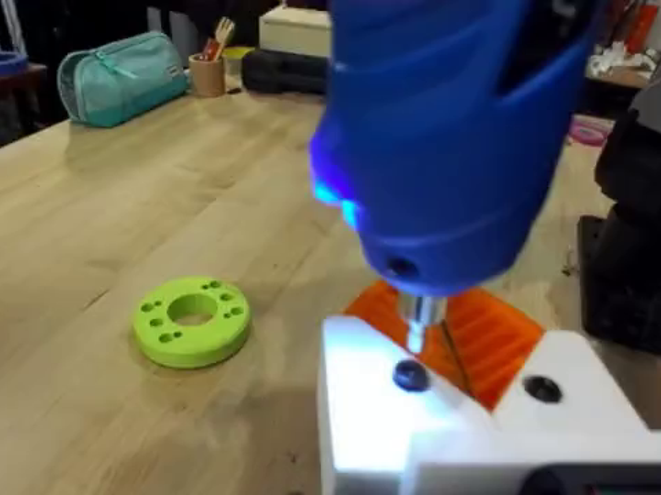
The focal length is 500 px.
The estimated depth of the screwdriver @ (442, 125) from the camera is 9.5 cm.
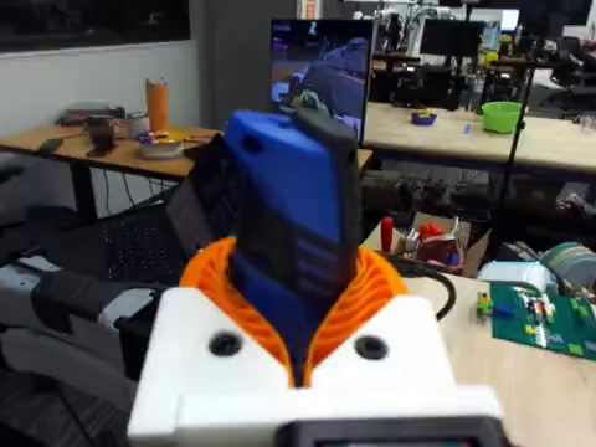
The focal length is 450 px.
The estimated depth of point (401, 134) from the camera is 233.2 cm.
